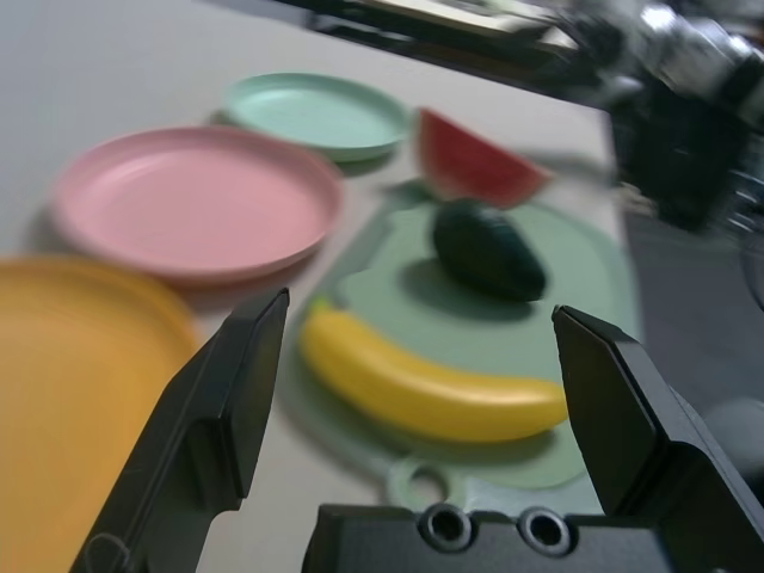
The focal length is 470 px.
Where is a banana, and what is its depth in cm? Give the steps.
Position in the image: (427, 399)
Opposite edges: (300, 342), (544, 429)
Size in pixels = √((544 − 300)² + (429 − 342)²) = 259 px
Real size ≈ 12.8 cm
Depth = focal length × real size ÷ size in pixels = 470 × 12.8 ÷ 259 = 23.2 cm
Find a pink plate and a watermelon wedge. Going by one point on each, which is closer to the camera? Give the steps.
Pink plate: pixel (184, 203), depth ≈ 35.1 cm
Watermelon wedge: pixel (460, 164), depth ≈ 40.6 cm
Depths: 35.1 < 40.6
Closer: pink plate
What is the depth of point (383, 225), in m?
0.379
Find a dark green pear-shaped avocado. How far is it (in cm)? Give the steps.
Position in the image: (484, 253)
Opposite edges: (434, 223), (545, 279)
Size in pixels = √((545 − 434)² + (279 − 223)²) = 124 px
Real size ≈ 8.2 cm
Depth = focal length × real size ÷ size in pixels = 470 × 8.2 ÷ 124 = 31.1 cm
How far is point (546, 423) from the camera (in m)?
0.226
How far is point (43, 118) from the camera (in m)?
0.420
